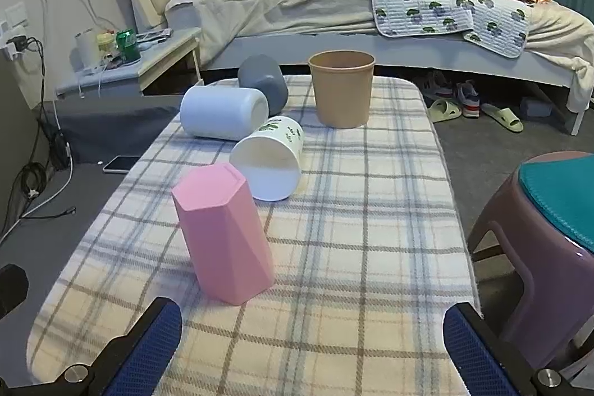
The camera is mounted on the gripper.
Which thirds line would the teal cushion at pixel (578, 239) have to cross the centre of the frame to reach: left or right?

left

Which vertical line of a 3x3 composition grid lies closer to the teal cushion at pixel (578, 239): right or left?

right

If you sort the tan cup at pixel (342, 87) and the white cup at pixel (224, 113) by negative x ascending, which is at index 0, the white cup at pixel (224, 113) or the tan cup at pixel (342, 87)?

the tan cup

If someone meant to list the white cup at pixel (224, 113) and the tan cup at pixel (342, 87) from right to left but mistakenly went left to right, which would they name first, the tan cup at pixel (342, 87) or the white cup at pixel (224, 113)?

the white cup

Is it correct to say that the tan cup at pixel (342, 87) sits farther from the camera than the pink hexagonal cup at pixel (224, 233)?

yes

